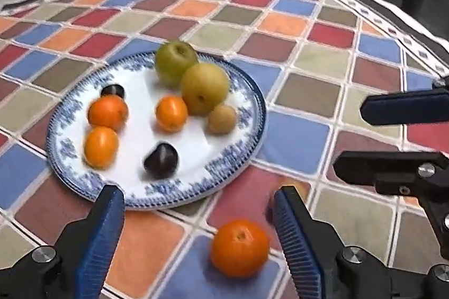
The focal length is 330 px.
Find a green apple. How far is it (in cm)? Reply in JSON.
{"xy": [174, 57], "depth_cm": 33.3}
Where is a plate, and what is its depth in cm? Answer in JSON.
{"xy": [209, 160], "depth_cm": 27.4}
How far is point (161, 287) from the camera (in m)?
0.200
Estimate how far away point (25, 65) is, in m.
0.430
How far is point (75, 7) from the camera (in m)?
0.575
